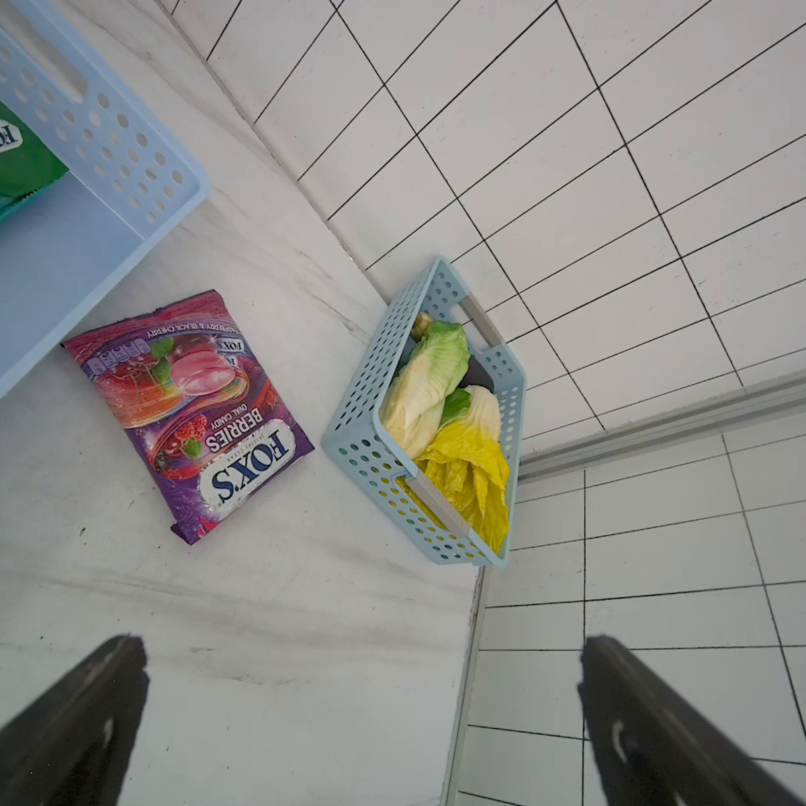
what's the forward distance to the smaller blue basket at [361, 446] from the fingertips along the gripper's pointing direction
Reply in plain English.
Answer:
11.1 inches forward.
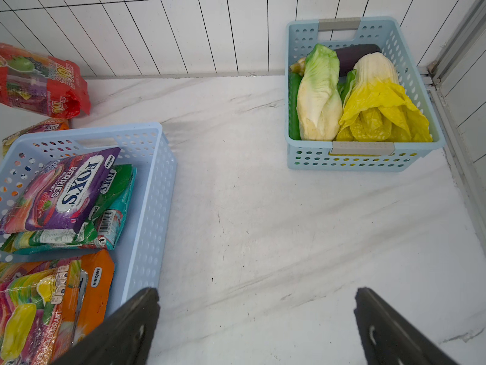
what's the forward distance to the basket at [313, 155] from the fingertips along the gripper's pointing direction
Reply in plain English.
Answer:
9.1 inches forward.
